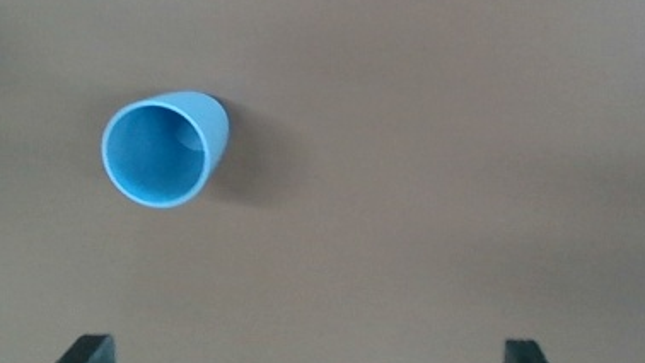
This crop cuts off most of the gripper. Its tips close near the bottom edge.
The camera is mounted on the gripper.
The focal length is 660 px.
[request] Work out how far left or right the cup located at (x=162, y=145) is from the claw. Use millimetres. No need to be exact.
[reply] left by 149
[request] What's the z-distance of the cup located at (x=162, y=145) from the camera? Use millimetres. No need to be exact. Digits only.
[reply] 549
